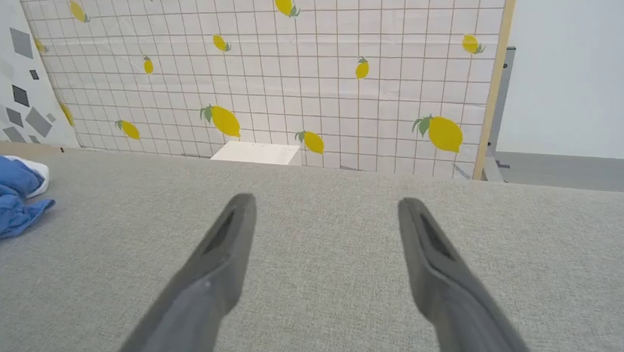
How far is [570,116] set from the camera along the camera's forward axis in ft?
3.102

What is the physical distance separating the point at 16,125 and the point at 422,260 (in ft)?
5.293

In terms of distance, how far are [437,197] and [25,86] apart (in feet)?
4.401

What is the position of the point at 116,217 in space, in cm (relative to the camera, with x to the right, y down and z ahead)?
(-20.0, 4.3, 38.1)

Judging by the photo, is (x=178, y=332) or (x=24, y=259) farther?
(x=24, y=259)

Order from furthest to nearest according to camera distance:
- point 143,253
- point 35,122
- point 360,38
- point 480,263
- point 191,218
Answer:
point 35,122 → point 360,38 → point 191,218 → point 143,253 → point 480,263

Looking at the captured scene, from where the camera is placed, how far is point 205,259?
3.25 inches

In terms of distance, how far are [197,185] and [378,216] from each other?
8.46 inches

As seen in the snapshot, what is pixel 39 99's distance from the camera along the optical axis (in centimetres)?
117.9

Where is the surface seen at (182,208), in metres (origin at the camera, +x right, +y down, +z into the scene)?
(-0.135, 0.034, 0.388)

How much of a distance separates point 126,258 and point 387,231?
9.12 inches

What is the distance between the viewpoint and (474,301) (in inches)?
2.87

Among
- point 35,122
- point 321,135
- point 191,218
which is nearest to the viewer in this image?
point 191,218

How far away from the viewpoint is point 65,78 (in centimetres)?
110.8

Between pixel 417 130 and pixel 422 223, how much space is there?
2.747ft

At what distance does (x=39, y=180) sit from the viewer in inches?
17.27

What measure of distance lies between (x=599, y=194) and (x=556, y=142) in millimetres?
715

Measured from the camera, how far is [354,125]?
0.934 meters

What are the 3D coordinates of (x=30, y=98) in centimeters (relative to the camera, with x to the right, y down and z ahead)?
(-91.7, -25.3, 118.7)

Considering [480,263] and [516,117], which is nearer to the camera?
[480,263]

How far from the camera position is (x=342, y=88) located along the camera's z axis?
89.6cm

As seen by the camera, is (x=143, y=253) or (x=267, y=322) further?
(x=143, y=253)

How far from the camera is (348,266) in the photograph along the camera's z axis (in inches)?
11.73
